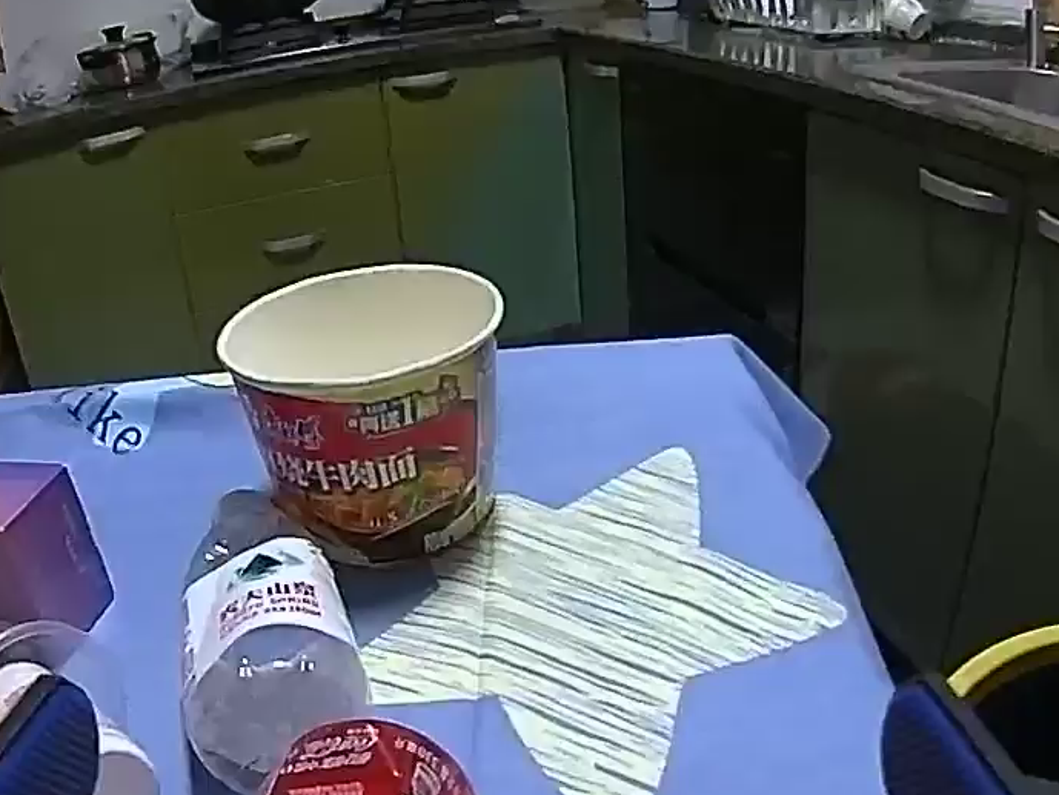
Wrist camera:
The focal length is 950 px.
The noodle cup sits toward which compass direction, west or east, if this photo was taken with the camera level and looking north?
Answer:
west
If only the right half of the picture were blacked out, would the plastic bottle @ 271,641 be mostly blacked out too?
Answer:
no
